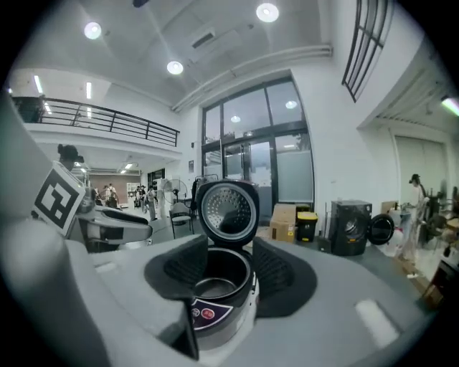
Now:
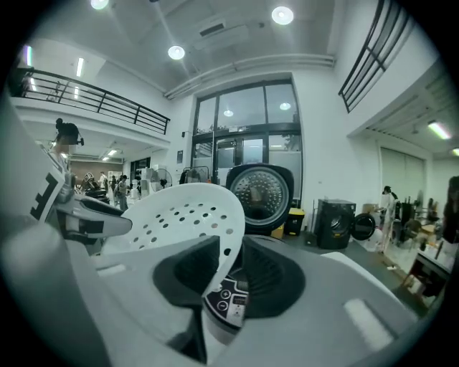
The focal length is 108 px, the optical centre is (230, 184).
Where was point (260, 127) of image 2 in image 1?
[265, 130]
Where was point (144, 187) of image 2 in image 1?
[160, 196]
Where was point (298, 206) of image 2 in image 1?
[312, 209]
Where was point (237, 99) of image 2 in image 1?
[240, 105]
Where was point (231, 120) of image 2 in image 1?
[238, 126]
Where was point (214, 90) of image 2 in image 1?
[217, 98]
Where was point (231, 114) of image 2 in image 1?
[238, 119]
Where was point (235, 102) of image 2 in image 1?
[240, 108]
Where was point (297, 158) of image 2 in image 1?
[306, 157]
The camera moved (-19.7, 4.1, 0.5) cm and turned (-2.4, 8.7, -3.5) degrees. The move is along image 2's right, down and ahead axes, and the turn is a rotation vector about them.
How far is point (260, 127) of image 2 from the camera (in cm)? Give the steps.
Match in image 1: (265, 130)
Lens distortion: too large to triangulate
Estimated depth ≈ 278.8 cm
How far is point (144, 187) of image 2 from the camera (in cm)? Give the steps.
Match in image 1: (160, 196)
Lens distortion: too large to triangulate
Estimated depth ≈ 366.2 cm
